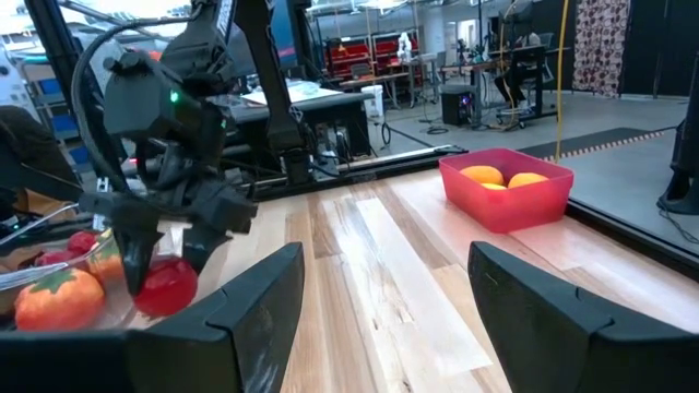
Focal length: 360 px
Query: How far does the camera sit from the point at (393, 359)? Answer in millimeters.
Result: The point at (393, 359) sits about 307 mm away.
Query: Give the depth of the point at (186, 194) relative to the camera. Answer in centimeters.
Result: It's 37.0 cm away.
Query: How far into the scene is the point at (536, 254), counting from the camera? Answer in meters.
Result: 0.423 m.
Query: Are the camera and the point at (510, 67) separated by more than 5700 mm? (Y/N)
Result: N.
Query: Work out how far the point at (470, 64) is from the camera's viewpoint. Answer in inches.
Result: The point at (470, 64) sits about 175.9 in away.
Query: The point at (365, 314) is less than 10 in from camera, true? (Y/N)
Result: N.
